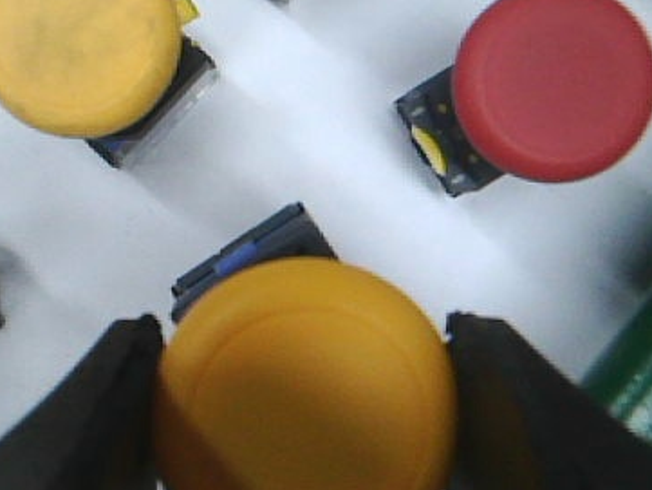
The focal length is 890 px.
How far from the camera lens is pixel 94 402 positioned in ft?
0.291

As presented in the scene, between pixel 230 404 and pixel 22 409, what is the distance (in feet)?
0.485

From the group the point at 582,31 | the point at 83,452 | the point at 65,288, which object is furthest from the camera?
the point at 65,288

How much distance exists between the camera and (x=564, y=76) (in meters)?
0.166

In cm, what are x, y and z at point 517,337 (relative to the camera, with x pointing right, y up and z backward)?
(2.2, -1.1, -10.6)

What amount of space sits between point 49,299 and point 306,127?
0.082 metres

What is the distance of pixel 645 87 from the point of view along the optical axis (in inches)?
6.59

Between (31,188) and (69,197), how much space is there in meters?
0.010

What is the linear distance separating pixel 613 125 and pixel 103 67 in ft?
0.312

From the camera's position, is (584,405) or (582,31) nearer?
(584,405)

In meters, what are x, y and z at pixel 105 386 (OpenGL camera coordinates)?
(-0.023, -0.014, -0.092)

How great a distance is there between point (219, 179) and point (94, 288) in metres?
0.044

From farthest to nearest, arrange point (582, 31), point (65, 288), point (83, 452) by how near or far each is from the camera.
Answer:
1. point (65, 288)
2. point (582, 31)
3. point (83, 452)

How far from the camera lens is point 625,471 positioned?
7.8 cm

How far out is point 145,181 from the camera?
236 millimetres

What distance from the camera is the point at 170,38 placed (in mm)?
163

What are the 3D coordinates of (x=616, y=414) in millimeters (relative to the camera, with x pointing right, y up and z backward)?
(56, -32, -177)

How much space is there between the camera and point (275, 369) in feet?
0.356

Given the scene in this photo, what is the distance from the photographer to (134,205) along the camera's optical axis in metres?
0.236

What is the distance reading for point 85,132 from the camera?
164mm

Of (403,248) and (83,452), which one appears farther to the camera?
(403,248)
